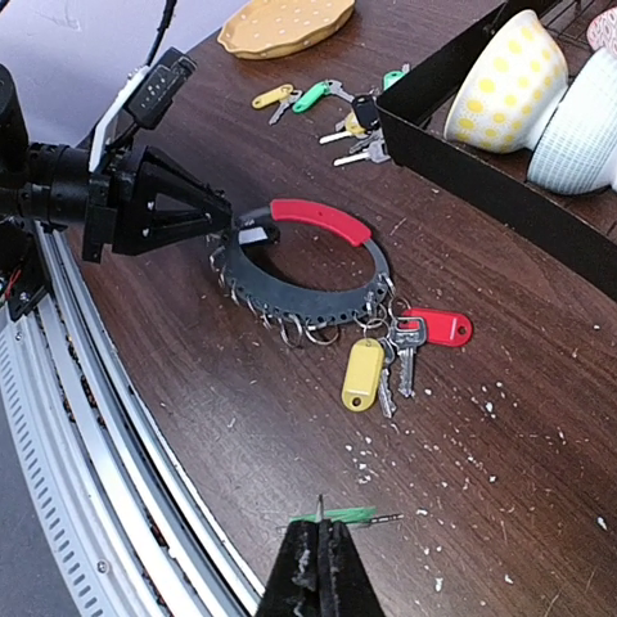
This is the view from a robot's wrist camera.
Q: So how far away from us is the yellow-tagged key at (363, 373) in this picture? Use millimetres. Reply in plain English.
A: The distance between the lens and the yellow-tagged key at (363, 373) is 280 mm.
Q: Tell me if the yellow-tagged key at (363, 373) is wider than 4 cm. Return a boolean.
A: false
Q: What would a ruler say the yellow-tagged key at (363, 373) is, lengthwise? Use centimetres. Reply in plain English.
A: A ruler laid along the yellow-tagged key at (363, 373) would read about 5.0 cm.
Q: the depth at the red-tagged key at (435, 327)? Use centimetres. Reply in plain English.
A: The estimated depth of the red-tagged key at (435, 327) from the camera is 28.0 cm.
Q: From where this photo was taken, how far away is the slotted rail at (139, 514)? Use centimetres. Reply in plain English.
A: The estimated depth of the slotted rail at (139, 514) from the camera is 28.7 cm.
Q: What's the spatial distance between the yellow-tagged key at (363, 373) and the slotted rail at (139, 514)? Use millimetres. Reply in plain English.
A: The direct distance between the yellow-tagged key at (363, 373) and the slotted rail at (139, 514) works out to 200 mm.
